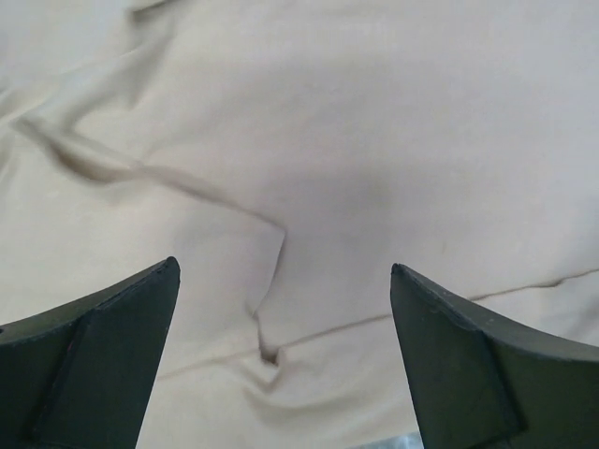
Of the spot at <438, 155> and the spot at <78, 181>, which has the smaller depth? spot at <78, 181>
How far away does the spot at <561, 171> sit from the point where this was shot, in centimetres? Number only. 31.0
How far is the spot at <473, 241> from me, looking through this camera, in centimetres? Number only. 30.1
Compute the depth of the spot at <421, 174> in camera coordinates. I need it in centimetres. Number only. 28.1
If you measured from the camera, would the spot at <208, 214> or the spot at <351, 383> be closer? spot at <208, 214>
